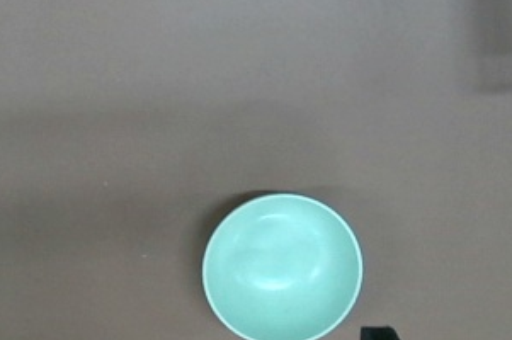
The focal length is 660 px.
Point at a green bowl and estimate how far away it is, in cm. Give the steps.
Location: (283, 269)
Opposite edges: (203, 270), (361, 270)
Size in pixels = 361 - 203 = 158 px
True size: about 14.3 cm
Depth = focal length * true size / size in pixels = 660 * 14.3 / 158 = 59.7 cm
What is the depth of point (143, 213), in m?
0.609
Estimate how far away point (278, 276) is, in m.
0.611
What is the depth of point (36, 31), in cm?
58.3
